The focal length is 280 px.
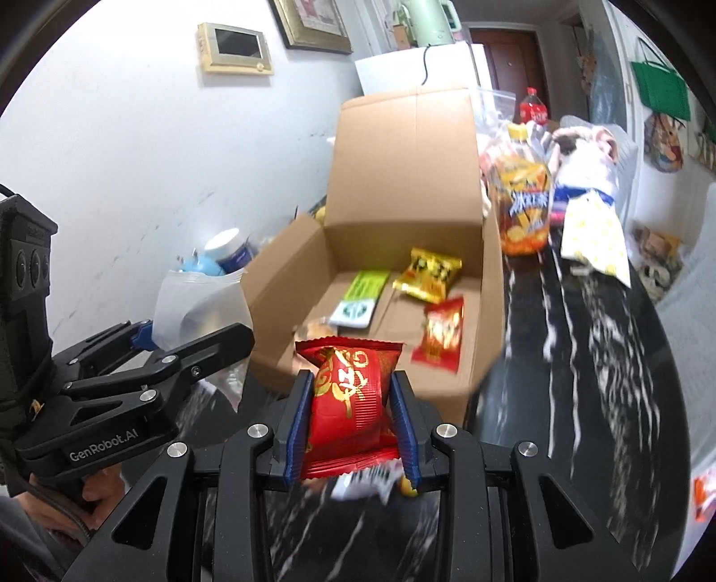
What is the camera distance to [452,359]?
269mm

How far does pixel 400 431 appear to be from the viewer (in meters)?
0.087

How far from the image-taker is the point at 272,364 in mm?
227

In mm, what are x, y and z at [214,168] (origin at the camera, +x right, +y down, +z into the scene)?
(-283, -282, 466)

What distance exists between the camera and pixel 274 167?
0.626 meters

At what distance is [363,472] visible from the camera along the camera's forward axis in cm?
20.7

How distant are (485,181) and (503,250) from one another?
11.4 centimetres

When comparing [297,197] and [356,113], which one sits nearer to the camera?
[356,113]

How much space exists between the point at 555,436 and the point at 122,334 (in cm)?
35.4

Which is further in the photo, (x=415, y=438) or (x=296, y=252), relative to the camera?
(x=296, y=252)

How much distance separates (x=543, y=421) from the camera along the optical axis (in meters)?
0.197

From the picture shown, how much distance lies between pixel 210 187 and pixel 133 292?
0.841 ft

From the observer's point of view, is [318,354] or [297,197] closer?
[318,354]

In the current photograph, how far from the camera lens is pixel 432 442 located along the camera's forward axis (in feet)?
0.248

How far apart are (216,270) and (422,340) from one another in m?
0.346

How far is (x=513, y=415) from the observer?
213 mm

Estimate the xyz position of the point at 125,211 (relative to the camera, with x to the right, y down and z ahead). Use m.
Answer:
(-0.368, -0.152, 0.315)
